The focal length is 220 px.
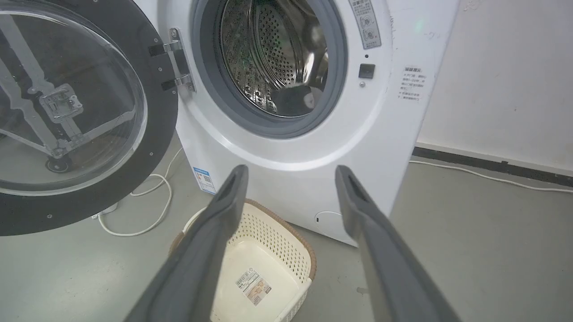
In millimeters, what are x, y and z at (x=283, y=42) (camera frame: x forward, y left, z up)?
(713, 2, 379)

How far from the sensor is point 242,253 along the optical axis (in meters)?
0.624

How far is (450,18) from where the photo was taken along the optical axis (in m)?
0.255

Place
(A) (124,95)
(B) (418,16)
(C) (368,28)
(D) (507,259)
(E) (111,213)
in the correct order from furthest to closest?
(E) (111,213) > (D) (507,259) > (A) (124,95) > (C) (368,28) > (B) (418,16)

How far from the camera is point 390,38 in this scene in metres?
0.305

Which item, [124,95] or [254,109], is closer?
[124,95]

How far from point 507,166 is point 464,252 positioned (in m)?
0.448

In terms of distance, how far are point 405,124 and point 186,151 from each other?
0.613 meters

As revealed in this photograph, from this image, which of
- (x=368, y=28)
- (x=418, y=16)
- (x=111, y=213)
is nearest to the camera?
(x=418, y=16)

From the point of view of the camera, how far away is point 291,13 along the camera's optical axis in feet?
2.189

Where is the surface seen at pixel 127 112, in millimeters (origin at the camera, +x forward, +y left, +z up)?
(444, 321, 95)

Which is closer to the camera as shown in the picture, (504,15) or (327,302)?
(327,302)

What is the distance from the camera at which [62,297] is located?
54.9 cm

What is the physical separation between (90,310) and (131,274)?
0.381 ft

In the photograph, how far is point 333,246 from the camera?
2.070 feet

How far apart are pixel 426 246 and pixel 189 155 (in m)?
0.761

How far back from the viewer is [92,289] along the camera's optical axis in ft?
1.862

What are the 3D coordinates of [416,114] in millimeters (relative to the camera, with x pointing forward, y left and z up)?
(333, -203, 67)

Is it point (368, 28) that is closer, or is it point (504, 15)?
point (368, 28)

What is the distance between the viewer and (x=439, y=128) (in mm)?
831

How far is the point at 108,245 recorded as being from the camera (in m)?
0.677

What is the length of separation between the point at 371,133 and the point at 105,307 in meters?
0.752

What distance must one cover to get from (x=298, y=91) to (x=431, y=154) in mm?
673
